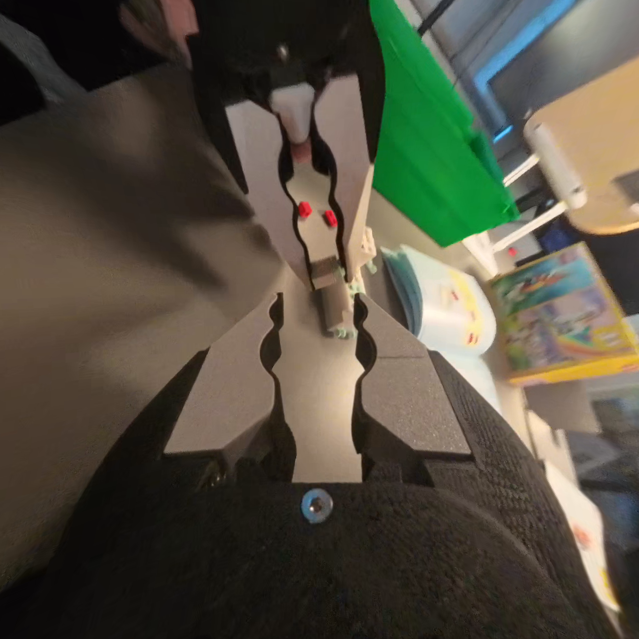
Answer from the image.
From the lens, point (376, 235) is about 30.9 cm away.
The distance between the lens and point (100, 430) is 10.5 cm.
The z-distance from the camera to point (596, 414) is 410.2 cm.
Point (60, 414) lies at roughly 10.0 cm from the camera.
